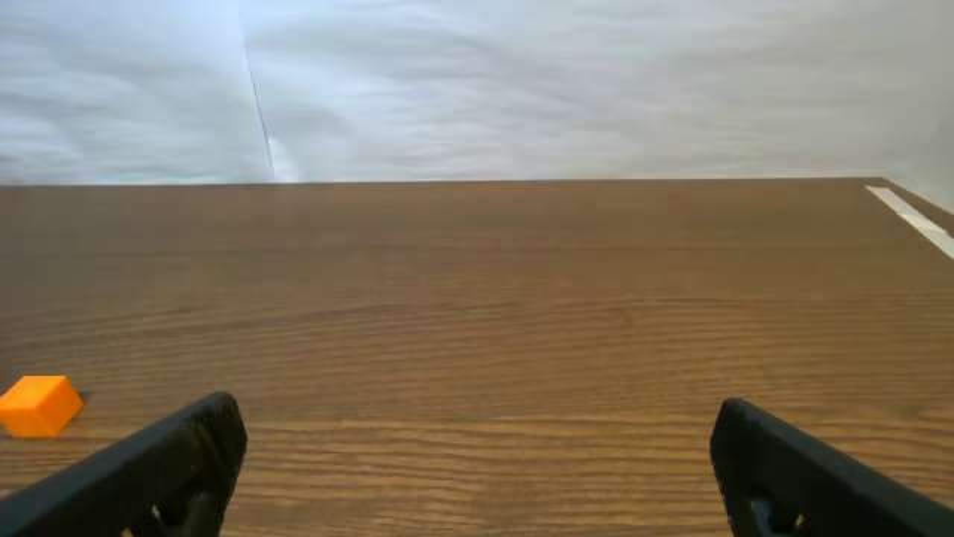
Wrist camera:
The side offset from the fingertips to the orange cube at 39,403 works out to 26.5 centimeters left.
